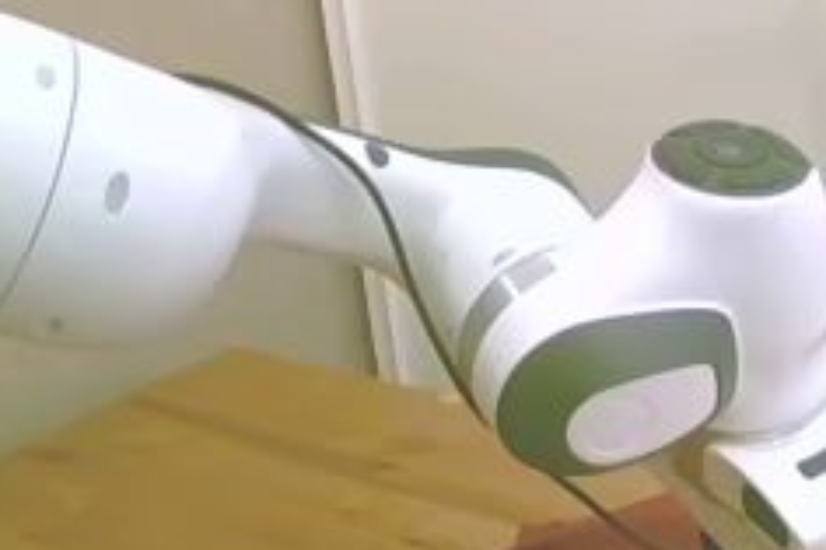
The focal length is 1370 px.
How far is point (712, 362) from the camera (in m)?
0.576
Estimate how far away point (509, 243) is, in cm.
61.5
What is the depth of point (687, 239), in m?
0.572
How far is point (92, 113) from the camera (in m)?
0.445
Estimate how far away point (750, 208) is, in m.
0.568
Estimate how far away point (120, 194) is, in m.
0.445
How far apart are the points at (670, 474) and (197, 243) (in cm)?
38.7
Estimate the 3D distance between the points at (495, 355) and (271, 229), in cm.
11.3
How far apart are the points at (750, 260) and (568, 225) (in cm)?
8.7
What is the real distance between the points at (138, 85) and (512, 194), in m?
0.229
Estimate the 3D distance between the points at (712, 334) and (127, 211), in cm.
25.6
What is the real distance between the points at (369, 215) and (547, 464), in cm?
13.9
